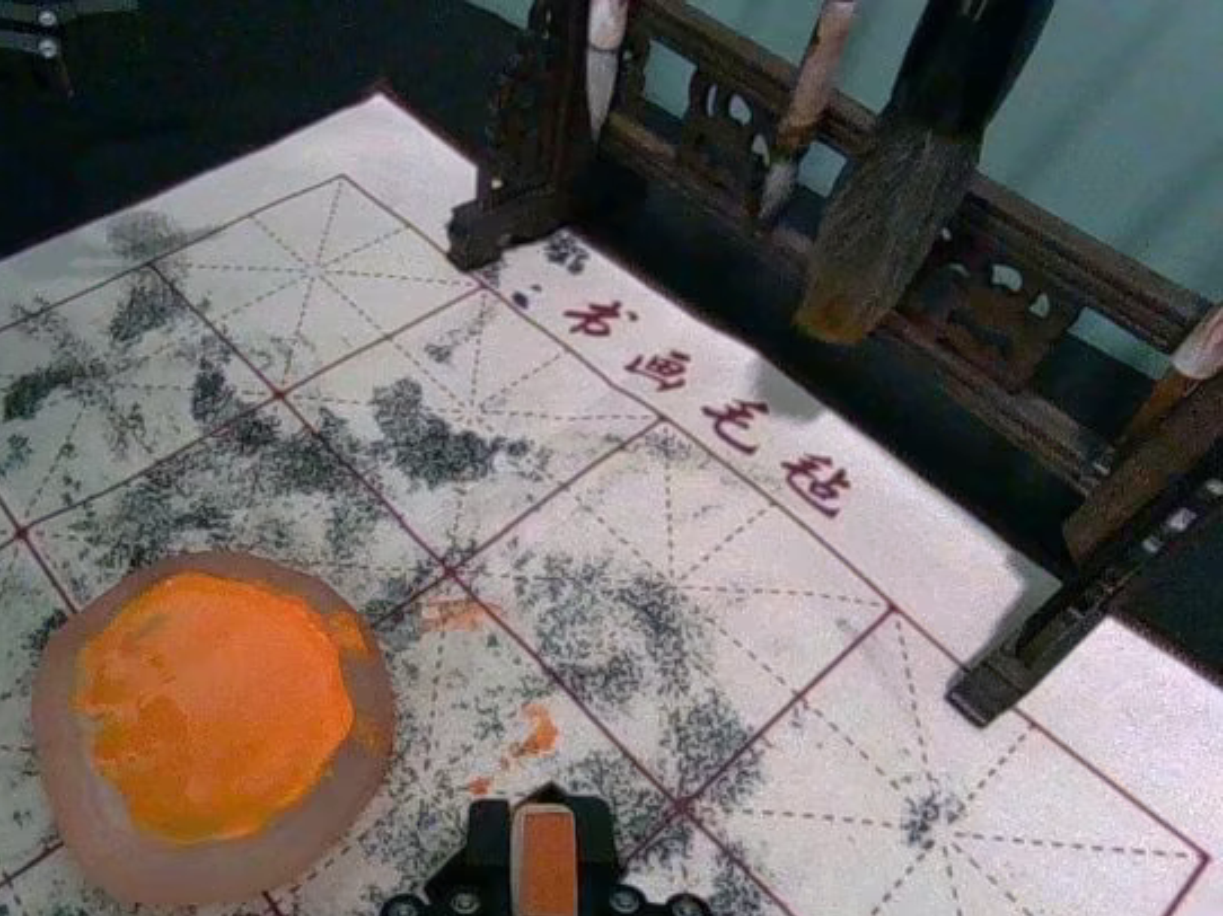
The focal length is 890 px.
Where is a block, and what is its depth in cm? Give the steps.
Location: (547, 867)
Opposite edges: (511, 870), (578, 870)
Apparent size = 578 - 511 = 67 px
Physical size ≈ 1.1 cm
Distance from the camera = focal length * physical size / apparent size = 890 * 1.1 / 67 = 14.6 cm
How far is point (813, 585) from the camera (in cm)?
28.0
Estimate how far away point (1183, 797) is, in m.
0.243
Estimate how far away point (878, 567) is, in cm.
28.5
